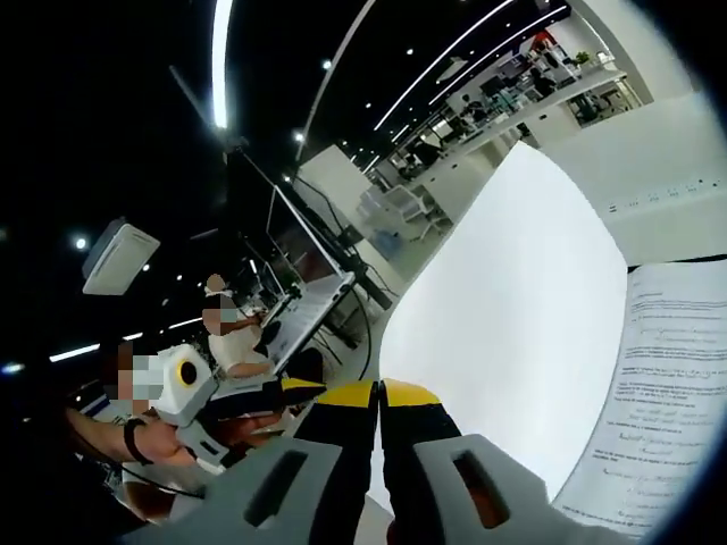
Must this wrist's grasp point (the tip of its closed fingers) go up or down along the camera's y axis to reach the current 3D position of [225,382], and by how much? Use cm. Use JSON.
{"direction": "down", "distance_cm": 5.8}

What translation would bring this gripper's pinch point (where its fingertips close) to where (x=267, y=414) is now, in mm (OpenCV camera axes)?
(-121, 91, 91)

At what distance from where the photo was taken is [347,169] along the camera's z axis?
174.25 inches

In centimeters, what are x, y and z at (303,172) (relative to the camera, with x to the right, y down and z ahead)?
(-133.0, -204.2, 418.6)

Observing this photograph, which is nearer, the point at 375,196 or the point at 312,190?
the point at 375,196

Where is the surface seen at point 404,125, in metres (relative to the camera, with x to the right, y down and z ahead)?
(0.712, -3.375, 4.520)

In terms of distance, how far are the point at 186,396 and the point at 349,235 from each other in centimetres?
438.2

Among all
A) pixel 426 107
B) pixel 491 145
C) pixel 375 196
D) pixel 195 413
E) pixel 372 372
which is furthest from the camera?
pixel 426 107

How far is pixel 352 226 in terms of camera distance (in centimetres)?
428.0

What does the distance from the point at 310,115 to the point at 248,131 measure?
1.000 meters

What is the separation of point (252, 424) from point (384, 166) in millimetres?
5023

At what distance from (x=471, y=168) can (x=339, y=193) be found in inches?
107.93

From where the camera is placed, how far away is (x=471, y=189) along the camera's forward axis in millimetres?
2256

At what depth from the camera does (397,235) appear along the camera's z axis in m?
3.951

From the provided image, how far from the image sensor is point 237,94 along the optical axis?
1.974 m

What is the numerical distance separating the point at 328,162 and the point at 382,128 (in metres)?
1.475

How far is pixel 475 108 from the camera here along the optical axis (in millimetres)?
3823

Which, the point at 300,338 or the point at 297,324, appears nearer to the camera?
the point at 300,338

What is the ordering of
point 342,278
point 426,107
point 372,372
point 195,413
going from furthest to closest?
point 426,107 → point 342,278 → point 372,372 → point 195,413

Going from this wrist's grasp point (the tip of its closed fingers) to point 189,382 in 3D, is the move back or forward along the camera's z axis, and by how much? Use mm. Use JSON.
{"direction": "forward", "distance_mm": 31}

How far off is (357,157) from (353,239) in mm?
1928

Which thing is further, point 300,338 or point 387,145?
point 387,145

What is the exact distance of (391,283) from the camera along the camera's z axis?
203.9cm

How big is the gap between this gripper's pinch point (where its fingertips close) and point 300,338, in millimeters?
344

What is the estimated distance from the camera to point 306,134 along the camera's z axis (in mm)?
3463

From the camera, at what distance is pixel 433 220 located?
10.385 feet

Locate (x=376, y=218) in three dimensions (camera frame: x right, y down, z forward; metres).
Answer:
(0.064, -1.001, 3.982)
